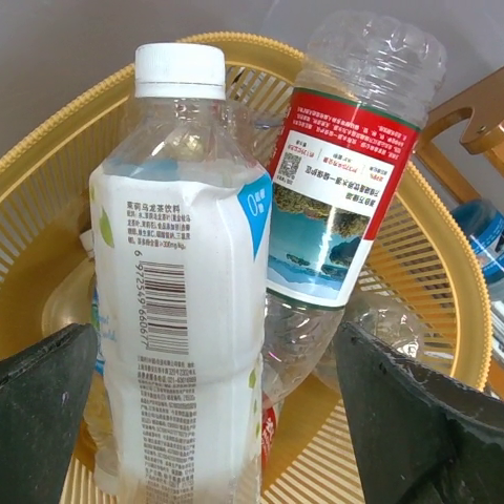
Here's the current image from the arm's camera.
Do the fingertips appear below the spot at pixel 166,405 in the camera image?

no

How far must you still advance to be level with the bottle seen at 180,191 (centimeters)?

1.8 centimeters

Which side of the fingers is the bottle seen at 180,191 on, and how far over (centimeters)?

0.9 centimeters left

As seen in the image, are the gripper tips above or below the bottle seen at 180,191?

below

